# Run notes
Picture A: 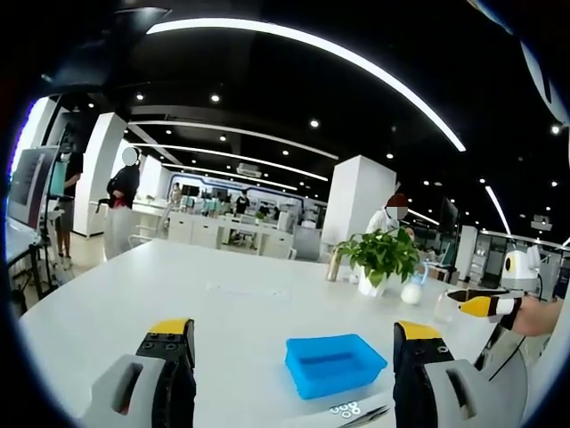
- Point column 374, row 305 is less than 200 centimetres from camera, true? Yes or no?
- yes
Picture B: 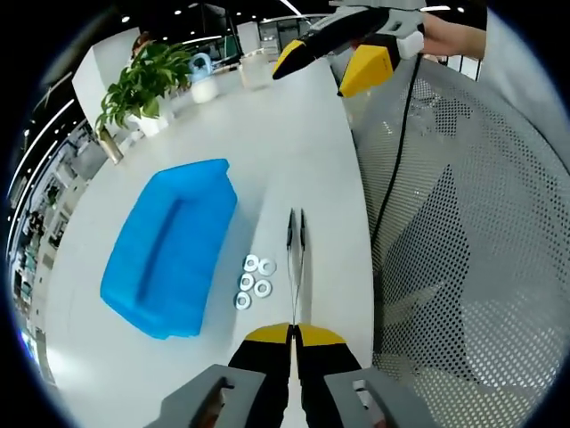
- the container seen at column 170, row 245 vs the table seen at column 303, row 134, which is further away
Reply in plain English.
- The table lies farther out.
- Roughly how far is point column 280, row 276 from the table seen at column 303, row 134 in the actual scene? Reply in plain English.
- About 22.8 centimetres, straight-line.
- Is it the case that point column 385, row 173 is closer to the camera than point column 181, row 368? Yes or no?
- no
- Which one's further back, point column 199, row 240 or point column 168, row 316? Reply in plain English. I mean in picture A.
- It would be point column 199, row 240.
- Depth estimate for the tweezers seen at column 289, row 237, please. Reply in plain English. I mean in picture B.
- Somewhere near 17.6 centimetres.
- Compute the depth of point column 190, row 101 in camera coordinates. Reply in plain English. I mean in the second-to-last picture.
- It's about 216.4 centimetres away.
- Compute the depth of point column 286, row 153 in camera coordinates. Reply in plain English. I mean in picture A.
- Looks like 410.6 centimetres.
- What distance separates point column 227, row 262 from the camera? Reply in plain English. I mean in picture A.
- Roughly 89.0 centimetres from the viewpoint.
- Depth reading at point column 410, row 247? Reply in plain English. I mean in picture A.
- I'd say 71.3 centimetres.
